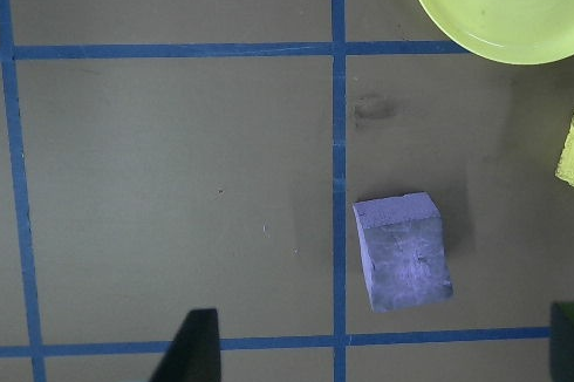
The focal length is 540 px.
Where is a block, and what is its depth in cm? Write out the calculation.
Pixel: (405, 273)
Edge pixels: (394, 197), (412, 306)
Size in the image = √((412 - 394)² + (306 - 197)²) = 110 px
Actual size ≈ 7.9 cm
Depth = focal length · actual size / size in the image = 540 · 7.9 / 110 = 38.8 cm
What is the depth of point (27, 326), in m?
0.427
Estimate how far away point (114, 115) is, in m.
0.404
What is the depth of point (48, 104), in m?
0.400
